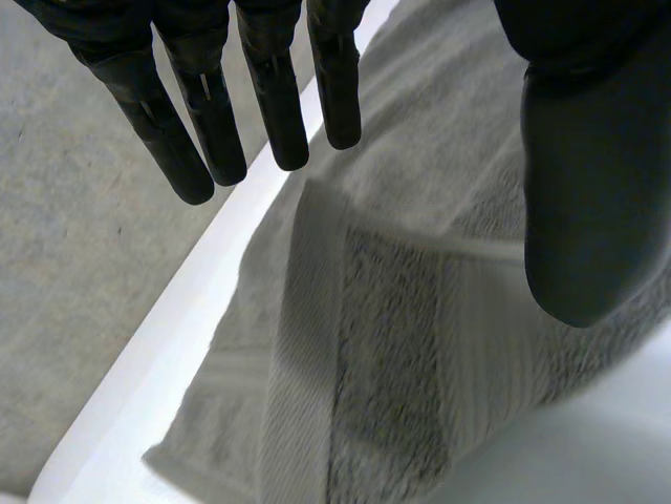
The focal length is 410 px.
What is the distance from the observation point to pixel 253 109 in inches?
26.93

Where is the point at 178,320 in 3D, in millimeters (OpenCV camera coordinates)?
(-195, 81, 509)

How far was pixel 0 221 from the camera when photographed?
0.512 meters

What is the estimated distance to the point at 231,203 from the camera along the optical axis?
0.637 meters

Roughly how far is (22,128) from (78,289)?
216 millimetres

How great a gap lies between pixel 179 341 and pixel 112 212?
24.0 centimetres

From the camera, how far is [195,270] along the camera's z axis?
572mm

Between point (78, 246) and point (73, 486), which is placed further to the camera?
point (78, 246)

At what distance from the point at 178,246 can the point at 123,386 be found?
0.218 metres

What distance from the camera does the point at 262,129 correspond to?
69.5 centimetres

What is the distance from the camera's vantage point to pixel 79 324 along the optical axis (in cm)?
56.6

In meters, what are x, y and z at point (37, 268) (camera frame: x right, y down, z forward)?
(-0.393, 0.017, 0.535)

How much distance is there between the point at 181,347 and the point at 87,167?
0.297 metres

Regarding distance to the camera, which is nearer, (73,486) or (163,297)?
(73,486)

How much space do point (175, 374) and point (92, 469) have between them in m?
0.144

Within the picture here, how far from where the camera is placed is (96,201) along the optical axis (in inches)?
22.37

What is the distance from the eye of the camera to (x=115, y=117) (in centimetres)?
57.4

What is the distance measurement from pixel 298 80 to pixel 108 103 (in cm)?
31.1

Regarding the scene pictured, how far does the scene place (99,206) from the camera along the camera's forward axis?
1.871 feet

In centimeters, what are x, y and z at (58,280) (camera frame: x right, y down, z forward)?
(-37.5, 3.4, 54.9)
